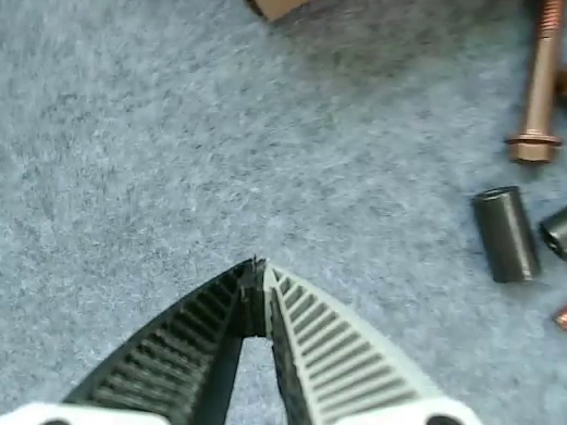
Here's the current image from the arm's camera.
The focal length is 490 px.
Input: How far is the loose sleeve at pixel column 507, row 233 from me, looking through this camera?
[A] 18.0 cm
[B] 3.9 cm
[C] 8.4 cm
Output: A
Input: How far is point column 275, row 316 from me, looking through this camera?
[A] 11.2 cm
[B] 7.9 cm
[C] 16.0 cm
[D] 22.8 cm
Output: A
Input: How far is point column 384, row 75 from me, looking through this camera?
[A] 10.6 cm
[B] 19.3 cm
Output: B
